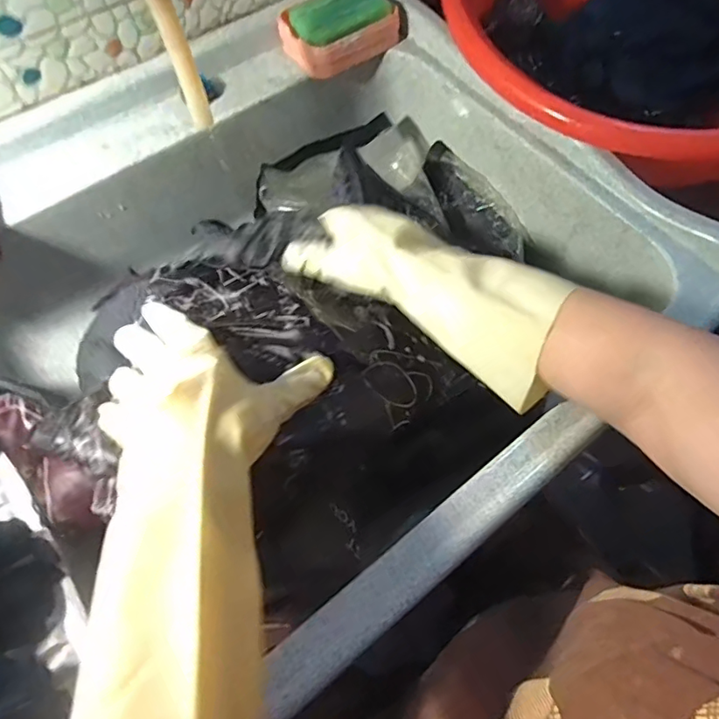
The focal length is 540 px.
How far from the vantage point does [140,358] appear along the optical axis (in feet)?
1.342

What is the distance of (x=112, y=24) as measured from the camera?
52.4 centimetres

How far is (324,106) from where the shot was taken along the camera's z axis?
2.036ft

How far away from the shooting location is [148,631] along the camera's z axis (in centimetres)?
25.6

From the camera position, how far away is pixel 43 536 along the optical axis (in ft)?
1.398

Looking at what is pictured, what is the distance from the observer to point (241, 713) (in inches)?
10.34

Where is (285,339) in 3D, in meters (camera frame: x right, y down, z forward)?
(-0.054, -0.015, 0.410)

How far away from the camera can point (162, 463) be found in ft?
0.995

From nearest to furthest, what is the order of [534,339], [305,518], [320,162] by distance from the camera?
[534,339] → [305,518] → [320,162]

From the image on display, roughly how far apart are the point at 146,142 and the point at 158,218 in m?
0.079

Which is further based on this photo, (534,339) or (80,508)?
(80,508)

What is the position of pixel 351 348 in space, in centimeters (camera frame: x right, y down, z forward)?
(-0.5, -0.9, 42.4)

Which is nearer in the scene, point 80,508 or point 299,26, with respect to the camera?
point 80,508

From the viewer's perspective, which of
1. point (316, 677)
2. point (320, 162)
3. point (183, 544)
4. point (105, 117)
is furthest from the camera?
point (320, 162)

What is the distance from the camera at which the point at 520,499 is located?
376 mm

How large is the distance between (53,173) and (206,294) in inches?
8.85

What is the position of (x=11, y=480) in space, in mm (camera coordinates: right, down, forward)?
(-278, 97, 455)

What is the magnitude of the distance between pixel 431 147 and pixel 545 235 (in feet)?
0.573

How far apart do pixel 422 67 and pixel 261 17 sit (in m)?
0.182

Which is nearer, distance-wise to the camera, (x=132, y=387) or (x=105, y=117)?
(x=132, y=387)

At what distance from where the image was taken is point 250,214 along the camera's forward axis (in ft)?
2.116

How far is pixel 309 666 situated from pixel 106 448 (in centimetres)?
19.4

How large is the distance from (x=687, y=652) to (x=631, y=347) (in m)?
0.164
